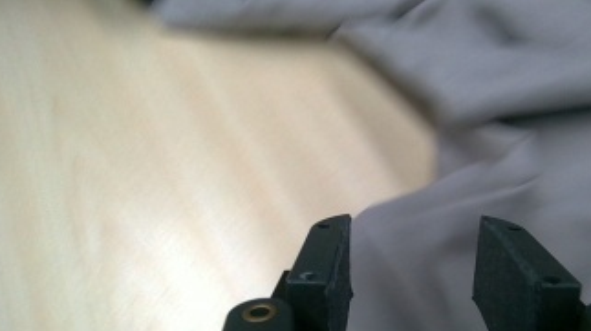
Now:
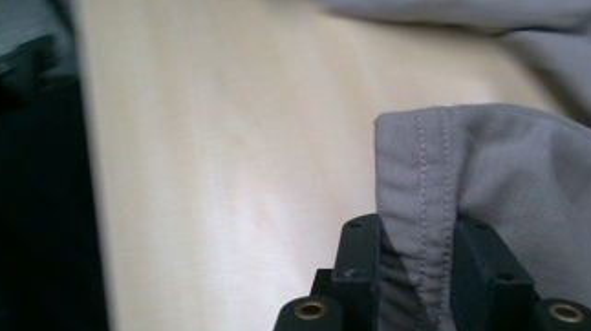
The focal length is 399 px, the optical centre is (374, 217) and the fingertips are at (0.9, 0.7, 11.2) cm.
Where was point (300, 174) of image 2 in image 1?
[149, 189]
